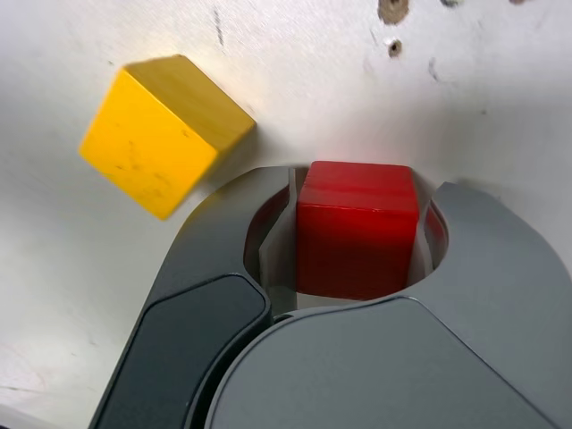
> need width of the yellow cube @ [165, 122]
5.2 centimeters.
